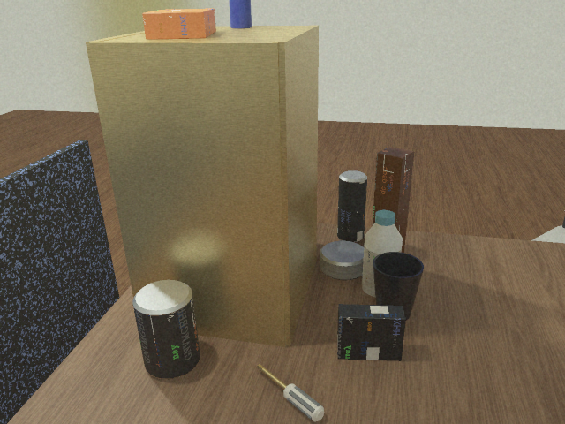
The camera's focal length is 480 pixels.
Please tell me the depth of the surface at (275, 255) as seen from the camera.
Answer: 0.611 metres.
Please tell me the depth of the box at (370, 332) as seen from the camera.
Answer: 0.625 metres.
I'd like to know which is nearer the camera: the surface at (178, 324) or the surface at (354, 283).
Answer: The surface at (178, 324).
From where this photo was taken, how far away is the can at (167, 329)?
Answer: 0.584 metres.
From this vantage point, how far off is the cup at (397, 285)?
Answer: 0.677 metres.
